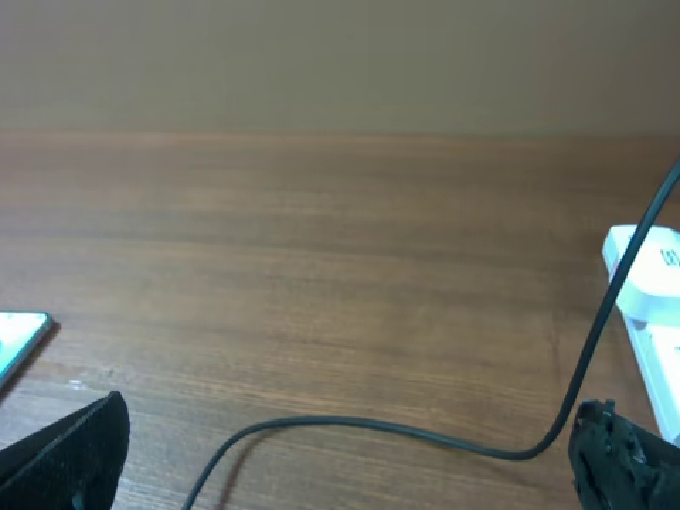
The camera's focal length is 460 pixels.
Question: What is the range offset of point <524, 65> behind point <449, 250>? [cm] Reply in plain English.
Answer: 10.6 cm more distance.

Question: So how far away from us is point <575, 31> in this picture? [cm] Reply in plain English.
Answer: It's 45.6 cm away.

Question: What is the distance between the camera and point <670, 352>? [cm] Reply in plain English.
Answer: Roughly 25.4 cm.

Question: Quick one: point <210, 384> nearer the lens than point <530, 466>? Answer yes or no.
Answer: no

